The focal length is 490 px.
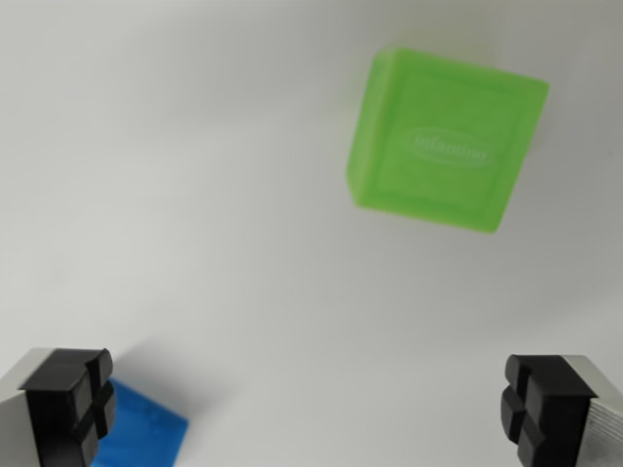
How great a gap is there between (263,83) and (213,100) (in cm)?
2.3

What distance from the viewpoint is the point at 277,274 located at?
241mm

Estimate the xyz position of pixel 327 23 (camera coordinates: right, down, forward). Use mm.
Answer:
(3, -88, 207)

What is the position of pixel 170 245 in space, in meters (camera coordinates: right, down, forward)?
(-0.071, 0.005, 0.237)

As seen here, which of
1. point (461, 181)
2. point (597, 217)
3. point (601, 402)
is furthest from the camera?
point (597, 217)

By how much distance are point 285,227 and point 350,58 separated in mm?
81

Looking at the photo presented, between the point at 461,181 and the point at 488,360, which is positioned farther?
the point at 488,360

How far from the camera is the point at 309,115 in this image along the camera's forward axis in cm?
21.9

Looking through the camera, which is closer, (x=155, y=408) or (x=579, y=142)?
(x=579, y=142)

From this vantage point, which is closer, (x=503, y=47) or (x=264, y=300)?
(x=503, y=47)

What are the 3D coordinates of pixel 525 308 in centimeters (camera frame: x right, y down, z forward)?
(10.3, 3.7, 24.7)

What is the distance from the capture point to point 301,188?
229mm

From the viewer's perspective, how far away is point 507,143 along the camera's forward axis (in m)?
0.17

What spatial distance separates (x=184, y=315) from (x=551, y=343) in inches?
7.35

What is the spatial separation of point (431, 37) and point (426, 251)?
9.6 centimetres

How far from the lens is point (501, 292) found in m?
0.24

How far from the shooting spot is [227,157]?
224mm

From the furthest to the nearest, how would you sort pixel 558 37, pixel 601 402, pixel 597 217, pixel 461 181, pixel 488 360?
pixel 488 360
pixel 597 217
pixel 558 37
pixel 461 181
pixel 601 402

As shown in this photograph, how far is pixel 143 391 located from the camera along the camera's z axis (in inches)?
10.25

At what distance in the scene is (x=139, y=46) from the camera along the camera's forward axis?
0.689ft

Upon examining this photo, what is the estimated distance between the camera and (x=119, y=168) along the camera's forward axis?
0.23 m

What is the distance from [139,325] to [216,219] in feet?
0.23

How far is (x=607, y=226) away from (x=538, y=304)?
0.05 meters
